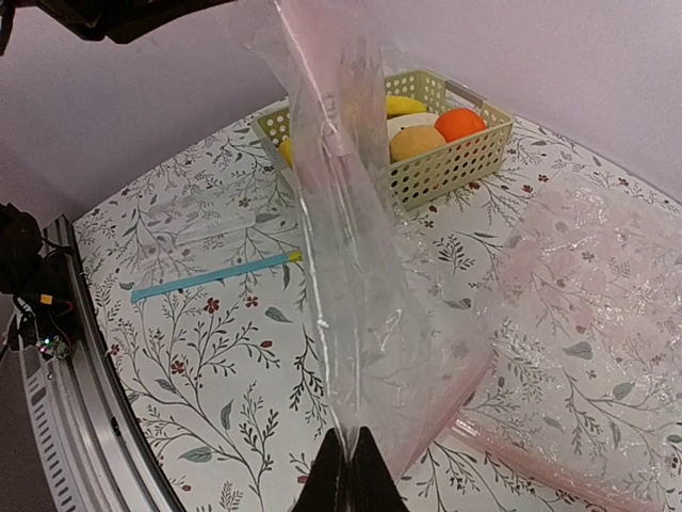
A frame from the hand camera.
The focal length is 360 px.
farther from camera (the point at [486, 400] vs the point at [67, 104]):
the point at [67, 104]
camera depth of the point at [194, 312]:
36.7 cm
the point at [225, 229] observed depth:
44.4 cm
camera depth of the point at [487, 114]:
43.7 cm
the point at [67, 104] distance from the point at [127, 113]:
11.4 cm
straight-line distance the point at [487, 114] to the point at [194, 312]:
43.9 cm
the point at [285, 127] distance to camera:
48.9 cm
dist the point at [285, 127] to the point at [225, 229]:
16.9 cm
